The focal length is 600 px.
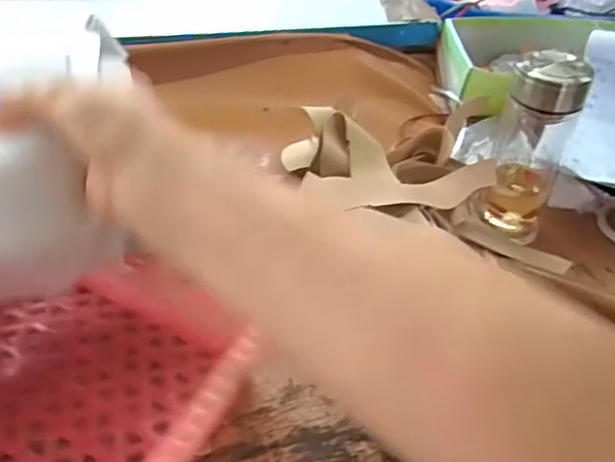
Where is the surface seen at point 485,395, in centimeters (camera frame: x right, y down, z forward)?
(6.3, 5.8, 22.1)

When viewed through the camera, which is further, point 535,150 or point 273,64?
point 273,64

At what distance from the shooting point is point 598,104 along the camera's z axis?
715 mm

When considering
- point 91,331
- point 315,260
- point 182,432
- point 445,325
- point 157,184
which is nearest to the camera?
point 445,325

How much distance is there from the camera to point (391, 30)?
904 mm

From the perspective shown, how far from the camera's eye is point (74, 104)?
11.48 inches

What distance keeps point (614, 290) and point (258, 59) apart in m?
0.539

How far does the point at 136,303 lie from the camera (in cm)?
56.8

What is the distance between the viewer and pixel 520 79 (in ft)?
1.827

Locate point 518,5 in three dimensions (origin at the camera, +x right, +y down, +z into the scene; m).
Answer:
(0.380, -0.407, 1.077)

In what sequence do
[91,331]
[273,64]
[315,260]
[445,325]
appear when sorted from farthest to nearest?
1. [273,64]
2. [91,331]
3. [315,260]
4. [445,325]

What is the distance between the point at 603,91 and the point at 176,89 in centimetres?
56.8

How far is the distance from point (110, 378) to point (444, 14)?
2.434 ft

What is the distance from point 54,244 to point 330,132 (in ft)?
1.107

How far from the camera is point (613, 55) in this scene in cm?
70.0

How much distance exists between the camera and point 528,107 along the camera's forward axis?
0.567 meters

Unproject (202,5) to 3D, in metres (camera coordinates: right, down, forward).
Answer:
(-0.174, -0.375, 0.972)

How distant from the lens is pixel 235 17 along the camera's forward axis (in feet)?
3.157

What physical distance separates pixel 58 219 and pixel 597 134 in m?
0.593

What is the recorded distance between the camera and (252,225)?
0.872ft

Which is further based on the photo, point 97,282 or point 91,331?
point 97,282

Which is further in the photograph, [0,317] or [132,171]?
[0,317]
